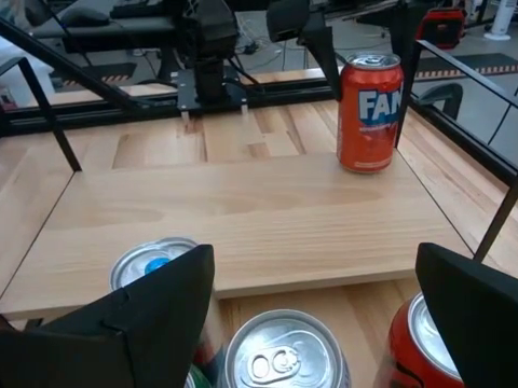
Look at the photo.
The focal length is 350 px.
Lining my fingers up with the cola can at [151, 254] takes a sideways move of 0.085 meters to the left.
Aiming the tool tip at the red can at [417, 366] without moving forward requires 0.051 meters to the right and 0.077 meters down.
The remaining forward travel before the fingers are even with the red can at [417, 366] is 0.029 meters.
Looking through the wrist camera, the vertical separation between the gripper's forward line and the cola can at [151, 254] is 0.043 meters down.
Looking down the gripper's axis, the fingertips are behind the cola can at [151, 254] by 0.074 meters.
